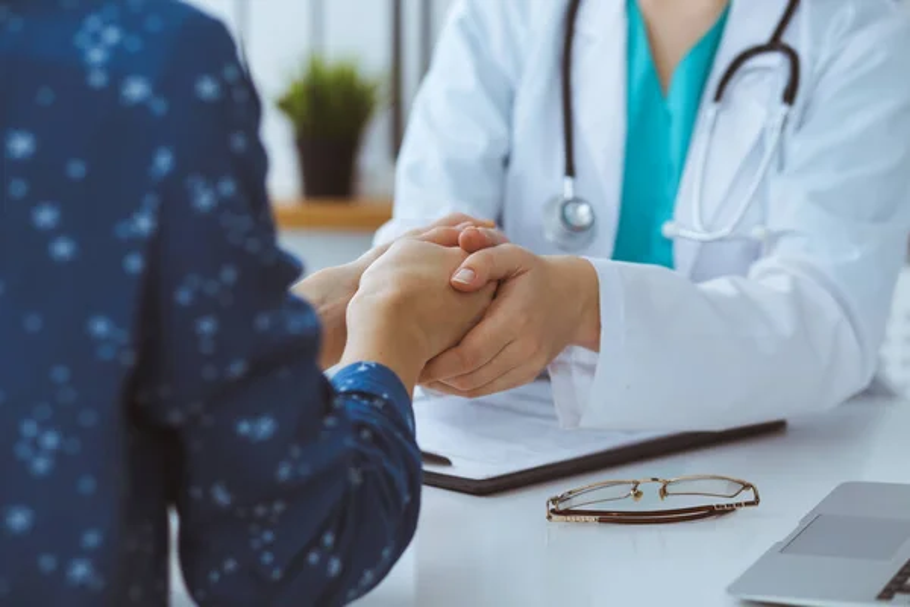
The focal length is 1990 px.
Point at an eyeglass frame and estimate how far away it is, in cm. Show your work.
Position in the image: (649, 513)
Opposite edges: (546, 510), (759, 496)
Span in the image = sqrt((759 - 546)^2 + (510 - 496)^2) = 213 px
Actual span: about 12.8 cm
Depth = focal length * actual span / span in the image = 1990 * 12.8 / 213 = 119.6 cm
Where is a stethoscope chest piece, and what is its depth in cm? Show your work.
Position in the image: (569, 222)
Opposite edges: (558, 196), (580, 249)
Span in the image = sqrt((580 - 558)^2 + (249 - 196)^2) = 57 px
Actual span: about 4.7 cm
Depth = focal length * actual span / span in the image = 1990 * 4.7 / 57 = 164.1 cm
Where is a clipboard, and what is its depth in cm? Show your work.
Position in the image: (533, 443)
Opposite edges: (417, 440), (784, 428)
Span in the image = sqrt((784 - 417)^2 + (440 - 428)^2) = 367 px
Actual span: about 25.2 cm
Depth = focal length * actual span / span in the image = 1990 * 25.2 / 367 = 136.6 cm
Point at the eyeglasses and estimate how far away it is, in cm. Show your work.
Position in the image: (668, 490)
Opposite edges: (546, 507), (757, 493)
Span in the image = sqrt((757 - 546)^2 + (507 - 493)^2) = 211 px
Actual span: about 13.0 cm
Depth = focal length * actual span / span in the image = 1990 * 13.0 / 211 = 122.6 cm
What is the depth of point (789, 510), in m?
1.23
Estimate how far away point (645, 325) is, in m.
1.39
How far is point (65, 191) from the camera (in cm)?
85.9
